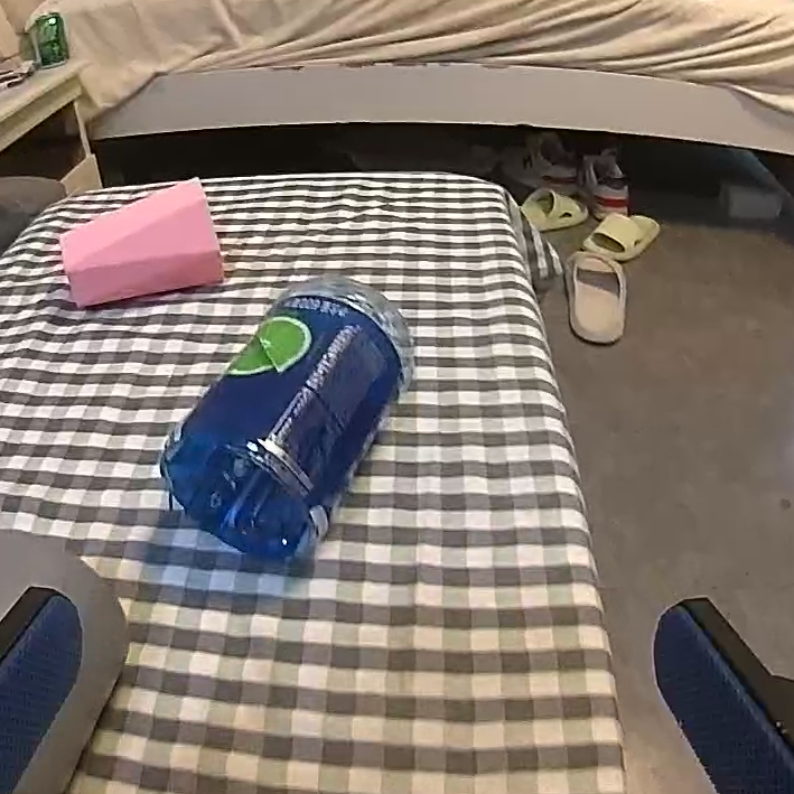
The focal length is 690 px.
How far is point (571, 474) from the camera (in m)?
0.297
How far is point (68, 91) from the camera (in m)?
1.260
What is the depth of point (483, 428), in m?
0.320
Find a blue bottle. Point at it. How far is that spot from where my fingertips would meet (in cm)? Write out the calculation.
Where the fingertips would meet: pixel (376, 587), depth ≈ 12.9 cm
Blue bottle: pixel (262, 460), depth ≈ 22.8 cm
Forward = object depth - fingertip depth = 22.8 - 12.9 = 9.9 cm
Right of the fingertips ≈ -3.7 cm
Down from the fingertips ≈ -1.5 cm
Distance = √(forward² + right² + down²) = √(9.9² + (-3.7)² + (-1.5)²) = 10.7 cm
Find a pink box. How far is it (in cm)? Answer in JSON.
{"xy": [157, 243], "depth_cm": 39.2}
